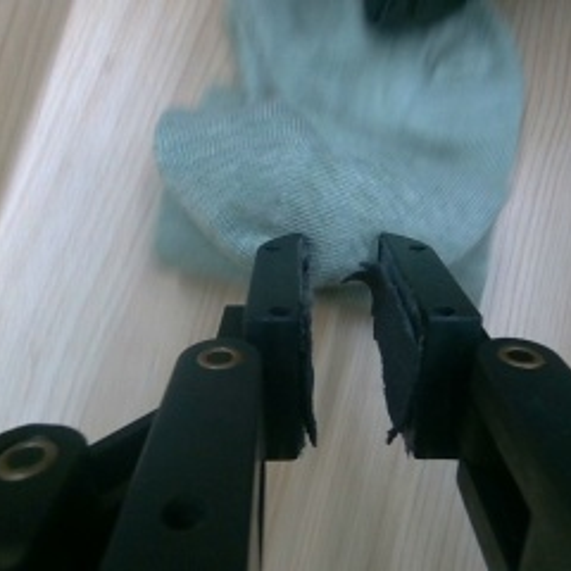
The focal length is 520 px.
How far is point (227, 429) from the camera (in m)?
0.061
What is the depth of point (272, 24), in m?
0.140
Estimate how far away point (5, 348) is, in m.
0.131
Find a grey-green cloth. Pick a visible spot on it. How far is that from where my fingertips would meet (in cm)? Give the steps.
Where the fingertips would meet: pixel (327, 263), depth ≈ 10.8 cm
Grey-green cloth: pixel (355, 143), depth ≈ 13.0 cm
Forward = object depth − fingertip depth = 13.0 − 10.8 = 2.2 cm
Right of the fingertips ≈ 0.8 cm
Down from the fingertips ≈ -3.1 cm
Straight-line distance = √(forward² + right² + down²) = √(2.2² + 0.8² + (-3.1)²) = 3.9 cm
